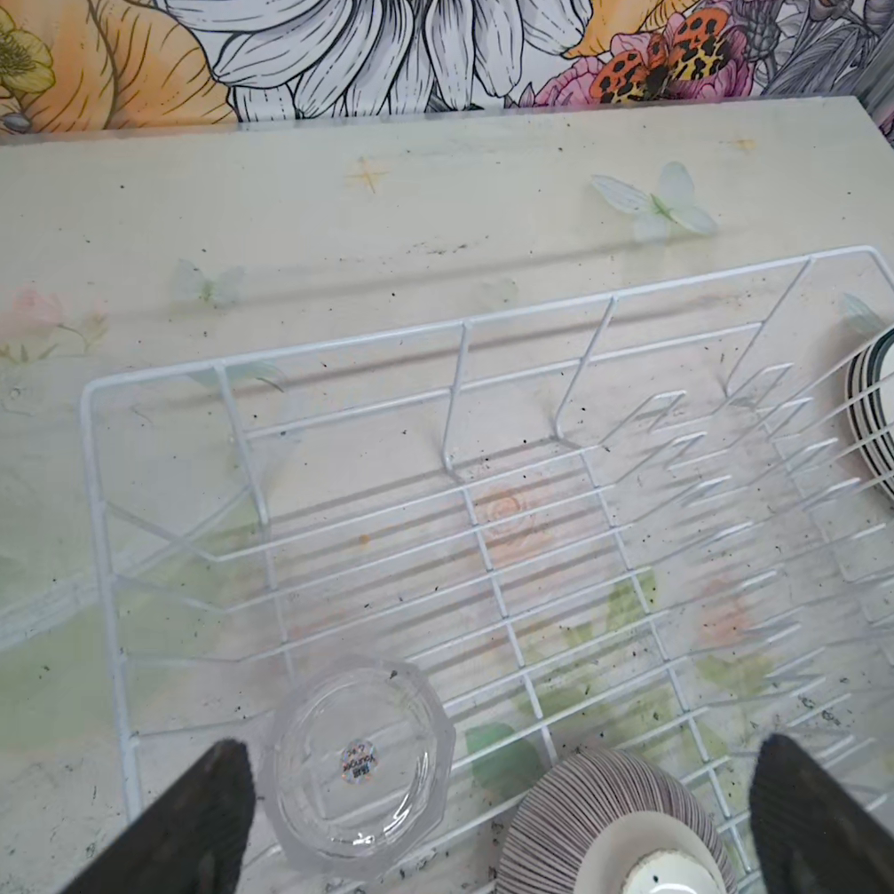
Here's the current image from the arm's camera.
Q: To grab the dish rack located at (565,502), do I steer left or right?
A: Right
Q: How far forward until the jaws are level with the dish rack? A rough figure will do.
A: 244 mm
